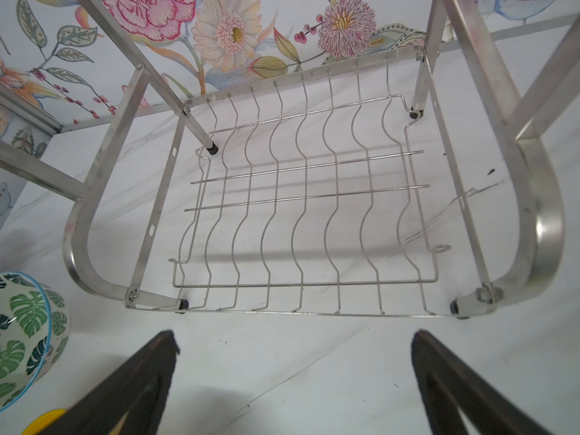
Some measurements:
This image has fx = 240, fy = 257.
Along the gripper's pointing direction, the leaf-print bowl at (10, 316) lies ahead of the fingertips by 14 centimeters.
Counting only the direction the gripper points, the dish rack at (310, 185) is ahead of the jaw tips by 24 centimeters.
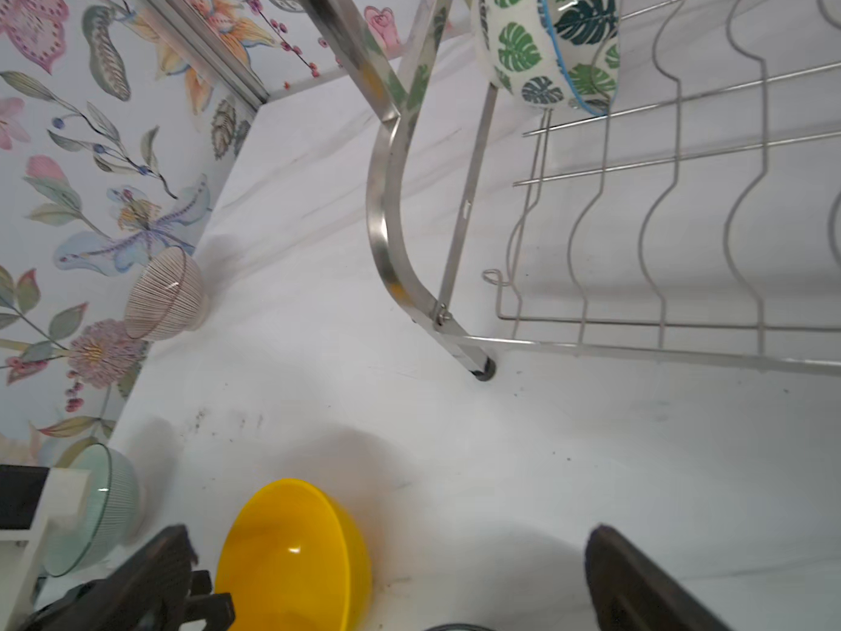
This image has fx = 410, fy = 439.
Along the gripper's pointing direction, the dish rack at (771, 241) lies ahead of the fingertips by 15 centimeters.
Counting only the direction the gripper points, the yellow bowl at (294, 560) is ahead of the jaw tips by 13 centimeters.
